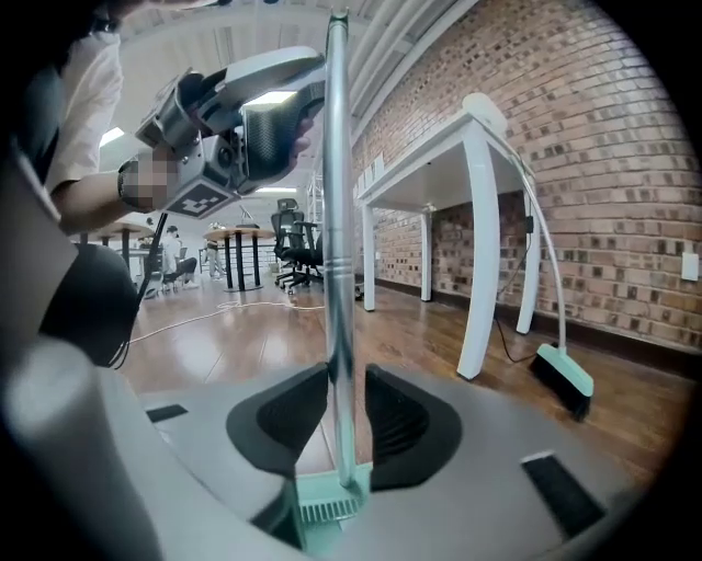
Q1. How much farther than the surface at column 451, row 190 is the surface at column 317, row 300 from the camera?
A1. Roughly 0.624 meters

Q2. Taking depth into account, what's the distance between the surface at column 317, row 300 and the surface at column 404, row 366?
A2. Roughly 0.924 meters

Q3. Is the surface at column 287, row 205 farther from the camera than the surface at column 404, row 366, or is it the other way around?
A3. The surface at column 287, row 205

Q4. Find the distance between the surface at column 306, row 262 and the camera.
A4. Roughly 1.705 meters

